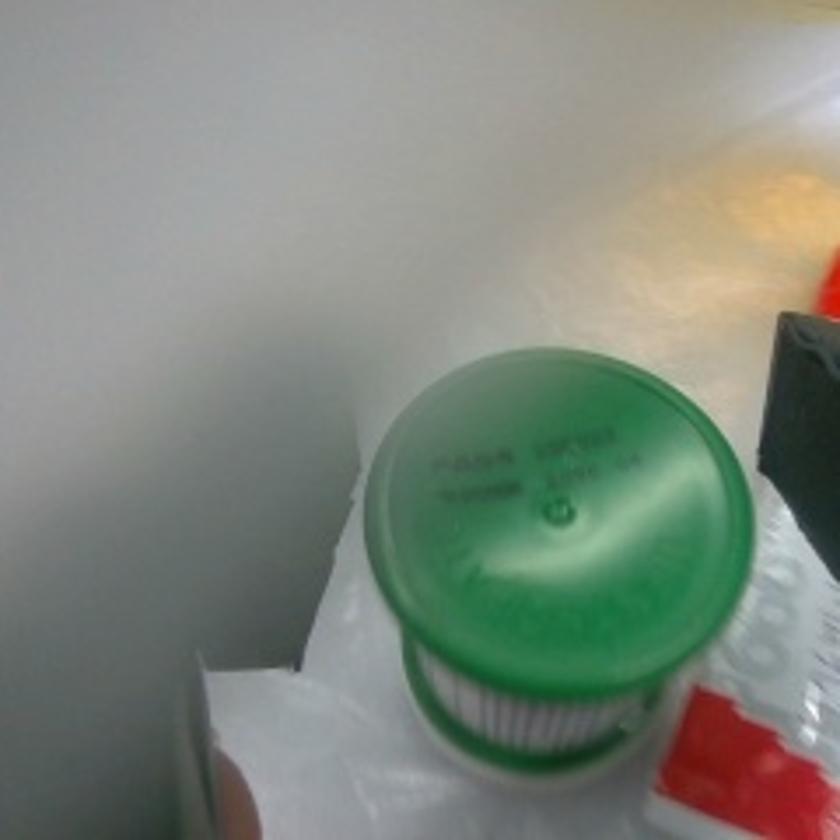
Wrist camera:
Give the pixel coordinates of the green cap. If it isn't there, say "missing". (561,516)
